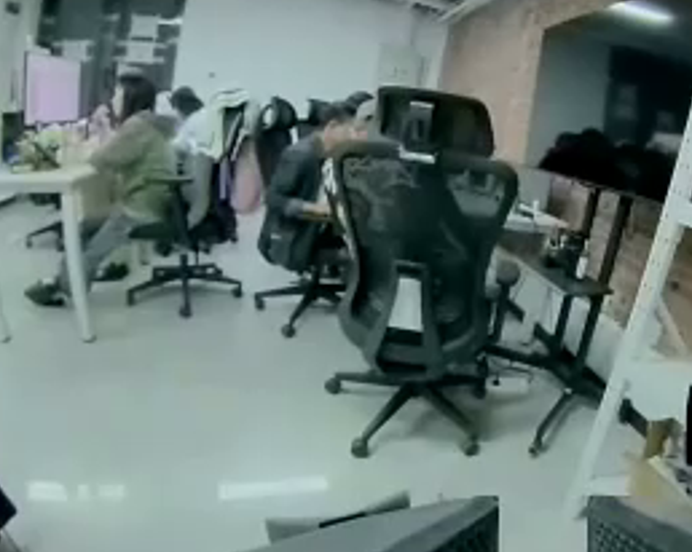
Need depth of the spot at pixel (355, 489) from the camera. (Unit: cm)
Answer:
128 centimetres
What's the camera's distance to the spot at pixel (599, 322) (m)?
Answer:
1.75 metres
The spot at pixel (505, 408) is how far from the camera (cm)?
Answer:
165 centimetres
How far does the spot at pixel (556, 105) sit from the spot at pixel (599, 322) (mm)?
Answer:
1112 millimetres
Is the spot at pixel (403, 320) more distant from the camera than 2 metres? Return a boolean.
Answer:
false
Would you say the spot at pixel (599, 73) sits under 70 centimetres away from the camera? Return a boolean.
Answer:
false
